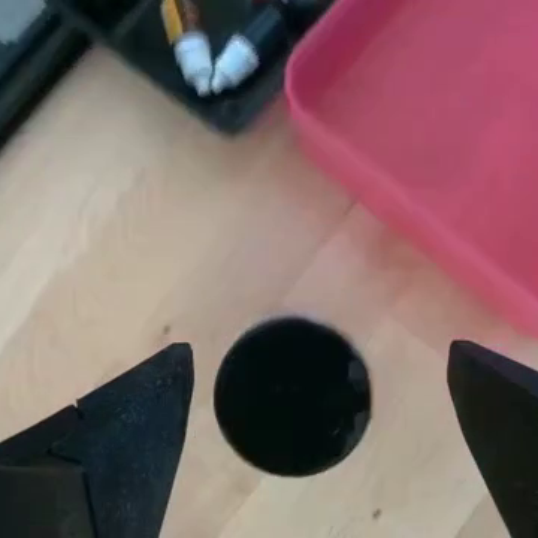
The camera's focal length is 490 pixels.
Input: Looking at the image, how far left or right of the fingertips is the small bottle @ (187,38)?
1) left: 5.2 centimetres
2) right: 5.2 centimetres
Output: 1
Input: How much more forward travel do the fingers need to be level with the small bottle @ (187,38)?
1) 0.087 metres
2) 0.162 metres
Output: 2
